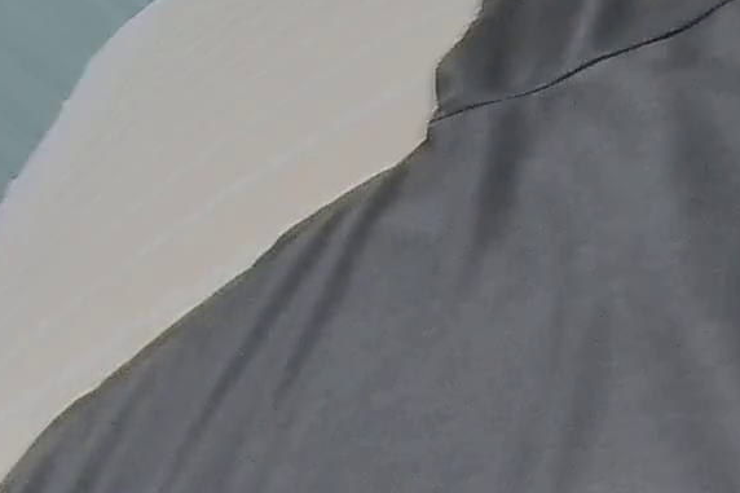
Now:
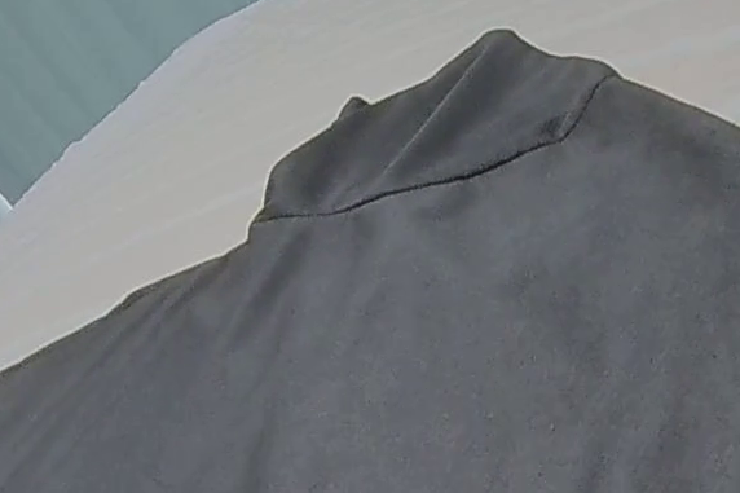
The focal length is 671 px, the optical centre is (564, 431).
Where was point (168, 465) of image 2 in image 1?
[491, 362]
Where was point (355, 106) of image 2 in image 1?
out of view
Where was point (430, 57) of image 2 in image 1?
out of view
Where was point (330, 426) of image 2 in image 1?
[716, 259]
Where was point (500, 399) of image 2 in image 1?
out of view
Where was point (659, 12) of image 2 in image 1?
out of view
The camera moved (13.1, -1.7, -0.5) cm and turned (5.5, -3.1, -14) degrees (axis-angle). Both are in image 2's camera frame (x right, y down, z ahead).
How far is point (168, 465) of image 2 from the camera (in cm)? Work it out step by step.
Match in image 1: (491, 362)
Lens distortion: too large to triangulate
Estimated depth ≈ 21.5 cm
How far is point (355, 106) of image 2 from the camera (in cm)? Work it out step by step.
Match in image 1: out of view, so can't triangulate
Estimated depth ≈ 30.3 cm
